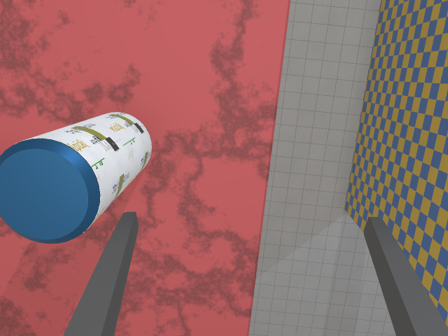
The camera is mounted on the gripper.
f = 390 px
Which is closer to the hand's fingertips, the spot at pixel (96, 12) or the can? Answer: the can
How far away is the spot at pixel (177, 168) from the hand's fingertips? [centimetres] Answer: 18.5 centimeters
the spot at pixel (250, 57) less than 30 centimeters from the end effector fingertips
Reply YES or NO. Answer: YES
